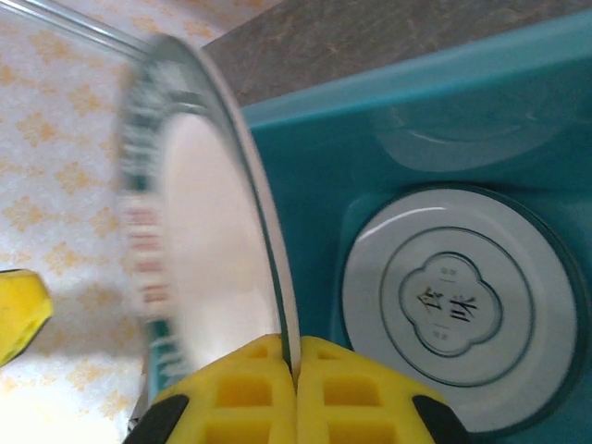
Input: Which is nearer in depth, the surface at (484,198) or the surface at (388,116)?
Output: the surface at (388,116)
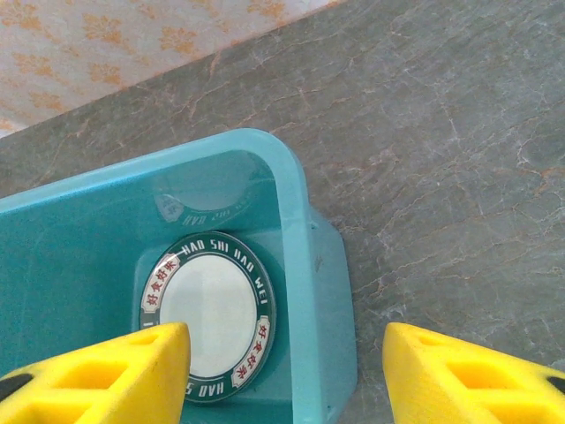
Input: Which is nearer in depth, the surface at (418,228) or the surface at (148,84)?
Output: the surface at (418,228)
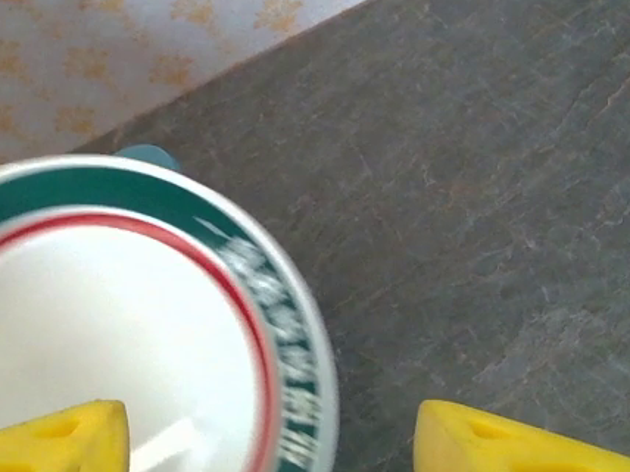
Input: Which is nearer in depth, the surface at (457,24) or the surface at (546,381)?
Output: the surface at (546,381)
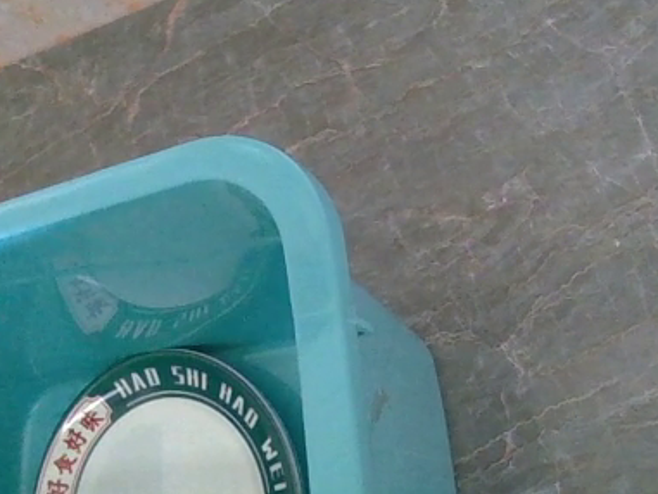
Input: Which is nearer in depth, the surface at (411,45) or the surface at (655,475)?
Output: the surface at (655,475)
